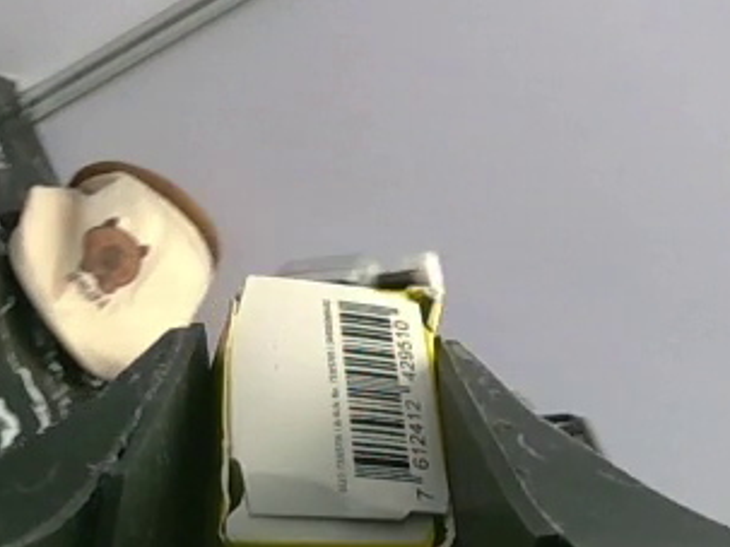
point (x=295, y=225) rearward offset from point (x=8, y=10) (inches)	5.5
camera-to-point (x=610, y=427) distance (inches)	36.5
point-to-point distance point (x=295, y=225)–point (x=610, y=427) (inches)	14.8
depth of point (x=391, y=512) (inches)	4.6
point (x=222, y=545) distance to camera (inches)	4.5
